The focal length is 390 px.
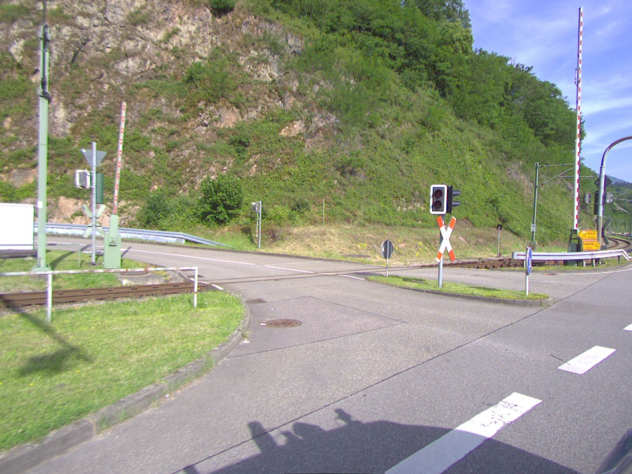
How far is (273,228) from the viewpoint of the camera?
25.1 meters

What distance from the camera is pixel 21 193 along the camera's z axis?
99.2 ft

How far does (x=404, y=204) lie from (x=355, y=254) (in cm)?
1323

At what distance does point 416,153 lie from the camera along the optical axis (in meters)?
38.0

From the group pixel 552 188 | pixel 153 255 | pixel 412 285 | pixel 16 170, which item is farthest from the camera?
pixel 552 188

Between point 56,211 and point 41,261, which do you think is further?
point 56,211

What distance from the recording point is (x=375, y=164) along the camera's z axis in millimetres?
33688

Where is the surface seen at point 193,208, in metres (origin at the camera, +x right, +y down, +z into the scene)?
(-8.33, -1.88, 26.97)

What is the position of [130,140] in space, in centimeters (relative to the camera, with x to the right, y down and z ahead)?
(-1554, -779, 3335)

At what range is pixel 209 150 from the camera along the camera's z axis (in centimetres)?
3360

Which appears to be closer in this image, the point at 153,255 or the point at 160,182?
the point at 153,255

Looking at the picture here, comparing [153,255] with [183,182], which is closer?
[153,255]

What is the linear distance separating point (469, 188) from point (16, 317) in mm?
37919

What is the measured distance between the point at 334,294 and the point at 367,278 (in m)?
2.77

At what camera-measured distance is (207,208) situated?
83.6 feet

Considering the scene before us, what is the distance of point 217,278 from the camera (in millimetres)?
13426

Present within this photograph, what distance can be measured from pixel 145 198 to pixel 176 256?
416 inches

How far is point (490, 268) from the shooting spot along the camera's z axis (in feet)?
54.9

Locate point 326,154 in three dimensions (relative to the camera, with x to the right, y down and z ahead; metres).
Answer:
(0.92, -6.65, 32.76)

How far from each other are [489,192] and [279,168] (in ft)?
75.3

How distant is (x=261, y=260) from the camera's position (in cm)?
1897

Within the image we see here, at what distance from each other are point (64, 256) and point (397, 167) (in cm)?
2635

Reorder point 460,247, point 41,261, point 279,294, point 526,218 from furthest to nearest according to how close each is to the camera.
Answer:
1. point 526,218
2. point 460,247
3. point 41,261
4. point 279,294
